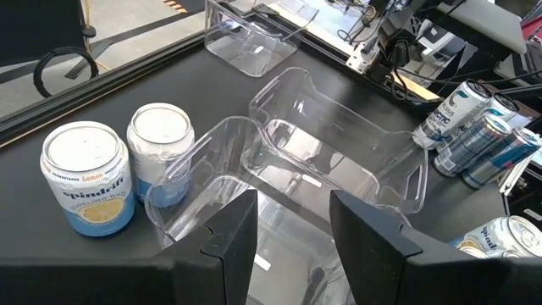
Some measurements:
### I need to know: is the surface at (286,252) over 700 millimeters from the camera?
no

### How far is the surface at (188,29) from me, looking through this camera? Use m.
2.187

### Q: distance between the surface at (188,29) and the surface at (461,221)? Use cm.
227.8

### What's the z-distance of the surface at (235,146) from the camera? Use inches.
14.9

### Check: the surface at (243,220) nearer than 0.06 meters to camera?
no

